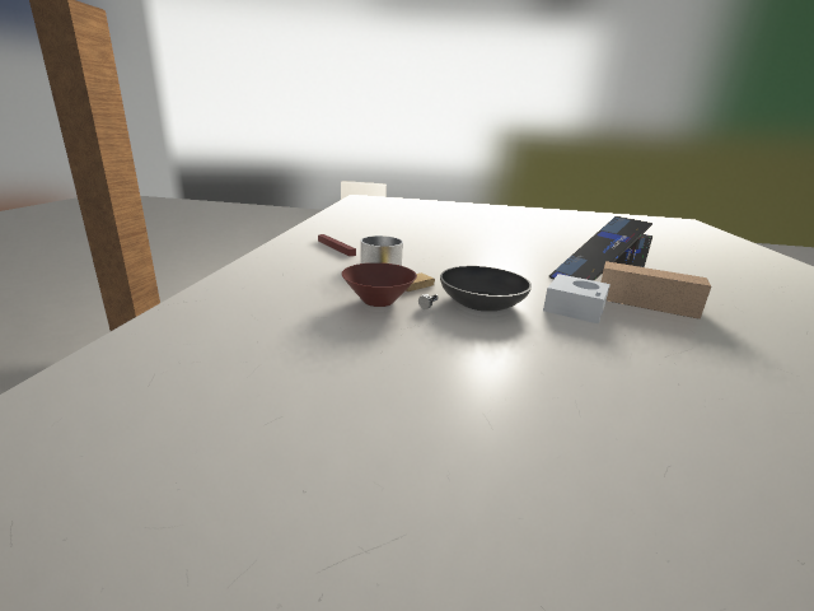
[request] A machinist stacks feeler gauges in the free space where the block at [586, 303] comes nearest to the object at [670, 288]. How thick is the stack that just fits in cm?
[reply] 2.2
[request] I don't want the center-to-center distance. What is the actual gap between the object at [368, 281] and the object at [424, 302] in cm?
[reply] 1.9
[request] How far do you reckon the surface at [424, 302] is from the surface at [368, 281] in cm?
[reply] 9.2
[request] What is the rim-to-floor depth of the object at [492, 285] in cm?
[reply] 3.1
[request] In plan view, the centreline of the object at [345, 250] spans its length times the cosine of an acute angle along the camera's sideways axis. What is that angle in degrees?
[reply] 52
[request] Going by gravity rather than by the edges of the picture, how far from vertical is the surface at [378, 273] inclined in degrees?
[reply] 37
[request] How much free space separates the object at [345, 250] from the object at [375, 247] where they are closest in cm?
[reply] 2.8
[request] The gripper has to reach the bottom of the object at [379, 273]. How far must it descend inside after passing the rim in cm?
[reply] 3.5
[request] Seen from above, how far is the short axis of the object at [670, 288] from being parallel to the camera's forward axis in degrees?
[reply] 26
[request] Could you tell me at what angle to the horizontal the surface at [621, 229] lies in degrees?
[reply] 26
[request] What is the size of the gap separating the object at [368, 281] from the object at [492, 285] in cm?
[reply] 3.4
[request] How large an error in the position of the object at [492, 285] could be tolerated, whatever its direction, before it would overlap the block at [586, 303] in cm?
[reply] 2.0
